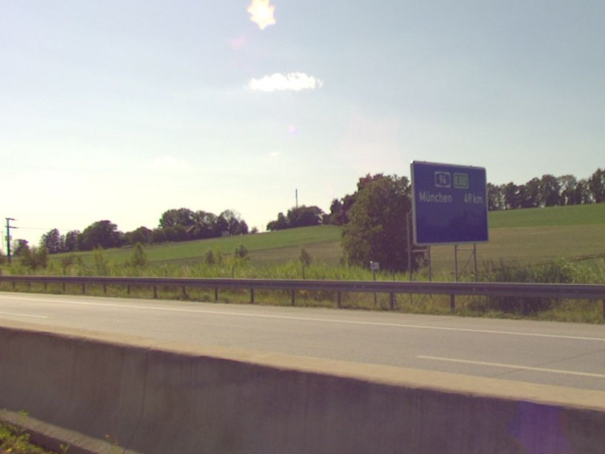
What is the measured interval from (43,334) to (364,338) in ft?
21.0

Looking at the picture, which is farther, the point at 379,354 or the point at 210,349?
the point at 210,349

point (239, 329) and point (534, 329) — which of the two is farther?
point (239, 329)

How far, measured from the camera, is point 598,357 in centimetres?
905

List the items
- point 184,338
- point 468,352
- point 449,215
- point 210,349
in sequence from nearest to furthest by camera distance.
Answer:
point 468,352 → point 210,349 → point 184,338 → point 449,215

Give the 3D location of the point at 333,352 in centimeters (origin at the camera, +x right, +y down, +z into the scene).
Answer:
(47, 179, 1029)

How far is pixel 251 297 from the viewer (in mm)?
23169

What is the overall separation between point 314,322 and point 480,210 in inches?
334

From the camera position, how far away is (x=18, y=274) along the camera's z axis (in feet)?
140

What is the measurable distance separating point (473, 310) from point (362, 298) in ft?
15.5

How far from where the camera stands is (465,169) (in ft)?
71.6

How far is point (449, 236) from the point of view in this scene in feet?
69.3

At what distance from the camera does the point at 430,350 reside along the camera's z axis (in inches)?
406

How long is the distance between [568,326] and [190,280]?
1839 centimetres

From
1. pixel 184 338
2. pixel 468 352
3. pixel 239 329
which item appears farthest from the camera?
pixel 239 329

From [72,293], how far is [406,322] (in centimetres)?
2108

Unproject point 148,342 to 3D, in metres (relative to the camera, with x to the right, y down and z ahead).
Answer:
(-2.58, 1.91, 12.18)

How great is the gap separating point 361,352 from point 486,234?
42.7 feet

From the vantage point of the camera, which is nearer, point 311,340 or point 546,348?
point 546,348

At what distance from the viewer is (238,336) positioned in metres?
13.0

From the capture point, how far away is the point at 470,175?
22.0 meters

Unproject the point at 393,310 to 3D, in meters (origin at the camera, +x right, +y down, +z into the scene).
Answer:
(2.43, 2.15, 18.35)

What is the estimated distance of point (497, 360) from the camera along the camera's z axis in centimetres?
905
